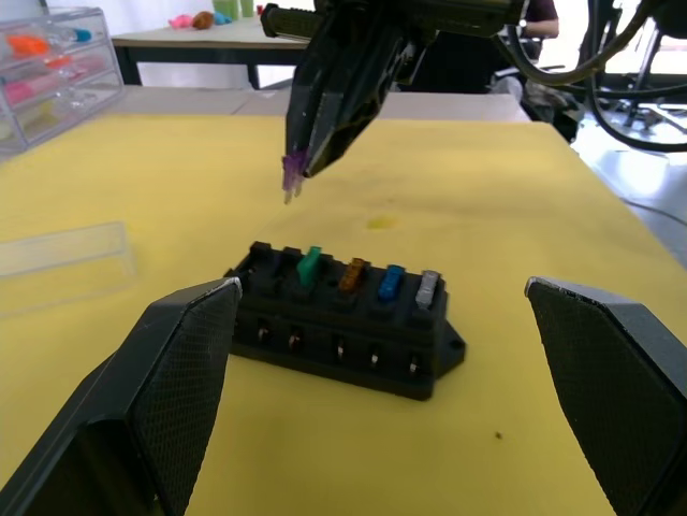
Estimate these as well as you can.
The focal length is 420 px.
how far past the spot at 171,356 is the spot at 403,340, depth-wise 9.5 centimetres
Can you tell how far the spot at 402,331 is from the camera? 16.0 centimetres
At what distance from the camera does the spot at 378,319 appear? 16.3 centimetres
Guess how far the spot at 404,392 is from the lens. 16.6 centimetres
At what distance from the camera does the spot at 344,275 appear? 18.0 centimetres
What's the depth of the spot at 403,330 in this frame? 16.0 centimetres
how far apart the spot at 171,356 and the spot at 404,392 11.9 centimetres
